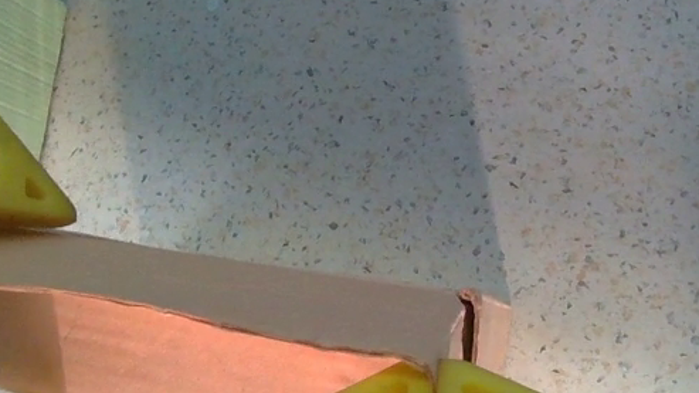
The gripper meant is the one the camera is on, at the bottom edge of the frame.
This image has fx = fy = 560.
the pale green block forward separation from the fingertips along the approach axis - 22 cm.
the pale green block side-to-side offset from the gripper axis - Left 21 cm.
